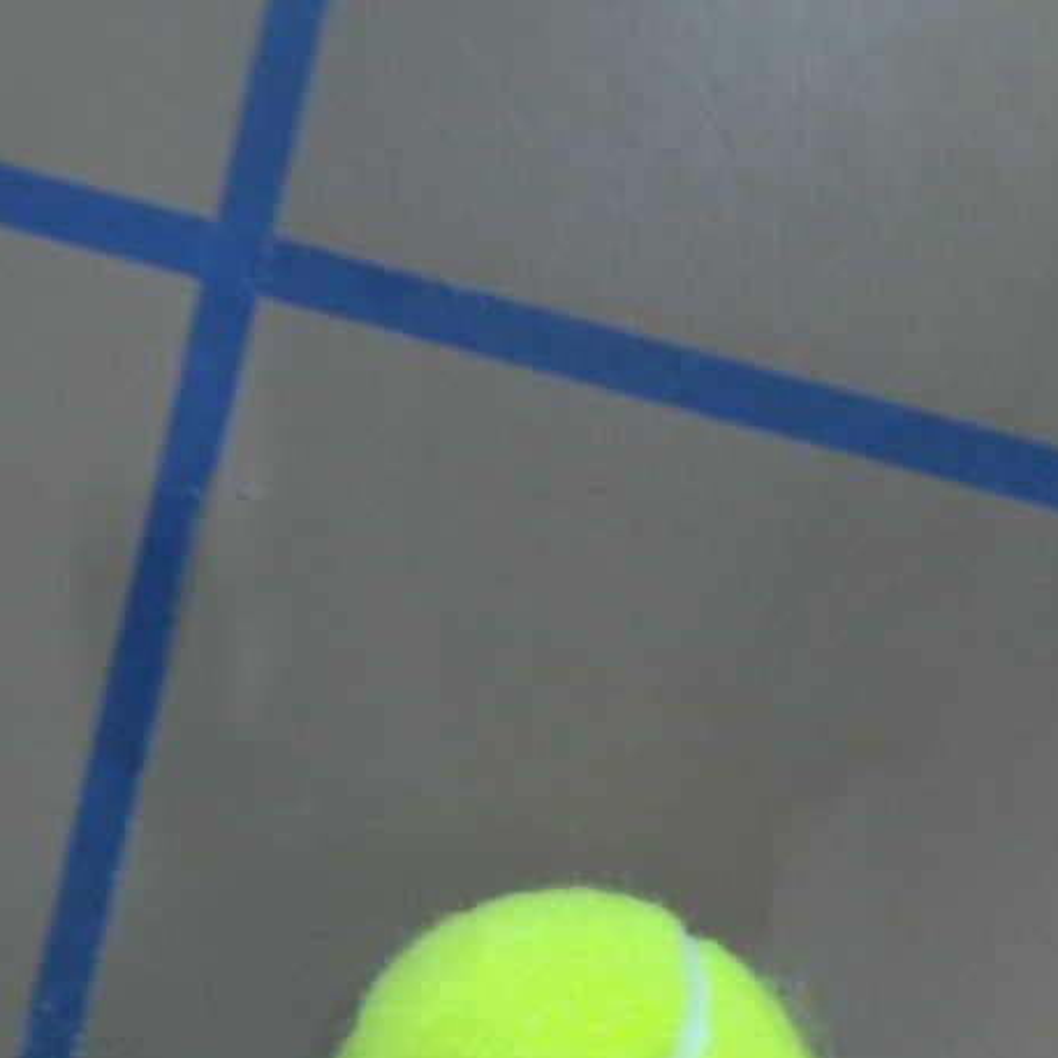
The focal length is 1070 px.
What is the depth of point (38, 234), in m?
0.181
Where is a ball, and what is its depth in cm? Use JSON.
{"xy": [561, 996], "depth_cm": 13.3}
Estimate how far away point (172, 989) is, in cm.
19.1
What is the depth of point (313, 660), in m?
0.186
